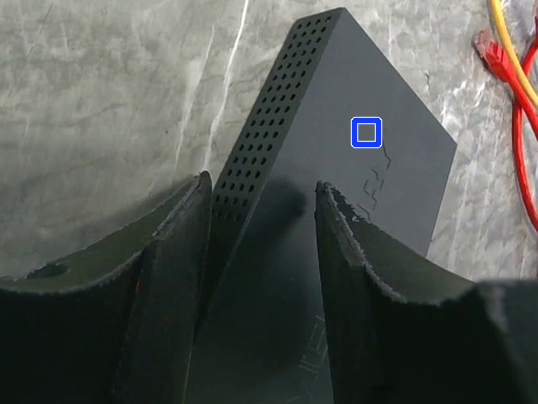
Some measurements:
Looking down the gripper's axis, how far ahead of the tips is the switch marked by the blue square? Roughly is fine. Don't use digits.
three centimetres
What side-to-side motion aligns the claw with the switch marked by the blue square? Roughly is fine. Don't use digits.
right by four centimetres
